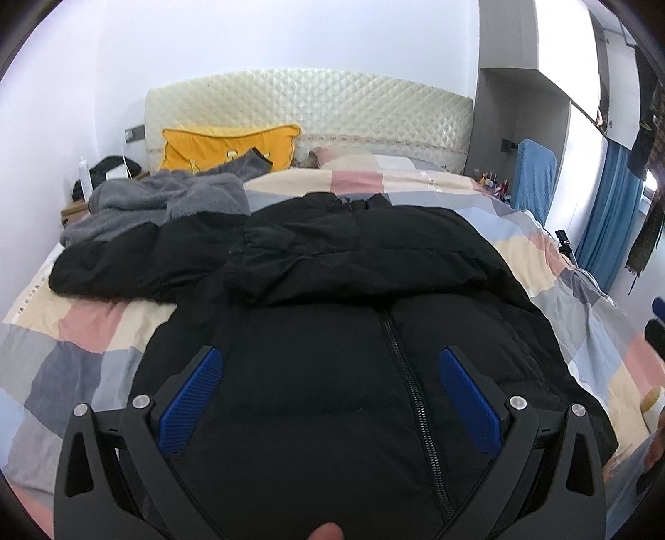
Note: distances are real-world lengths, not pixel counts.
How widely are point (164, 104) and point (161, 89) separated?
0.319 ft

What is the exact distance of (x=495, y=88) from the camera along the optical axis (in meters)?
0.96

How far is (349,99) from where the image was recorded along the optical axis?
1.00 meters

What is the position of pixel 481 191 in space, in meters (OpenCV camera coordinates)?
(0.665, -0.358, 0.934)

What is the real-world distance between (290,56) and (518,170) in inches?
47.30

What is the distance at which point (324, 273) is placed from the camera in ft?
0.98

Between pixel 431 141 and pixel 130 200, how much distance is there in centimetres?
134.1

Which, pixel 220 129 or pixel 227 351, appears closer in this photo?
pixel 227 351

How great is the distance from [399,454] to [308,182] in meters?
0.75

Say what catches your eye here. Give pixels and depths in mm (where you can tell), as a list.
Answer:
- yellow pillow (224, 146): 918 mm
- large black puffer jacket (332, 332): 258 mm
- checked pastel quilt (582, 315)
- grey fleece garment (158, 204): 532 mm
- quilted cream headboard (311, 104): 990 mm

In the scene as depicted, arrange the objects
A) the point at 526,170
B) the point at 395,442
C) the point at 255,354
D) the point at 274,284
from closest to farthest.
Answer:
1. the point at 395,442
2. the point at 255,354
3. the point at 274,284
4. the point at 526,170

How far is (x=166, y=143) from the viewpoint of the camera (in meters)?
0.86

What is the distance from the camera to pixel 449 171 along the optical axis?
1.25 m

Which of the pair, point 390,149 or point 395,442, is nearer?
point 395,442

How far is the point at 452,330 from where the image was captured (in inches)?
9.87

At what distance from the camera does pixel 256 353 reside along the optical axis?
0.764 ft

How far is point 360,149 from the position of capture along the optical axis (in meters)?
1.07

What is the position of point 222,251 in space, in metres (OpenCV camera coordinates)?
(-0.178, -0.038, 0.401)
